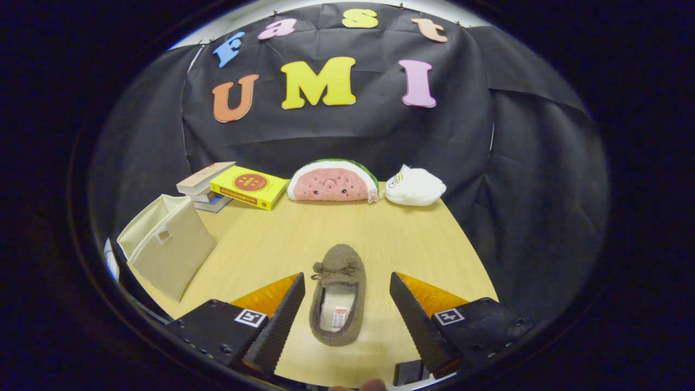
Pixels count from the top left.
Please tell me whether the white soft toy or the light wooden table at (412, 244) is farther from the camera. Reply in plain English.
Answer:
Farther: the white soft toy
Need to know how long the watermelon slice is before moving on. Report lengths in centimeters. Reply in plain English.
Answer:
I'd say 27.2 cm.
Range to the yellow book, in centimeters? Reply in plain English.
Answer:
The yellow book sits about 54.4 cm away.
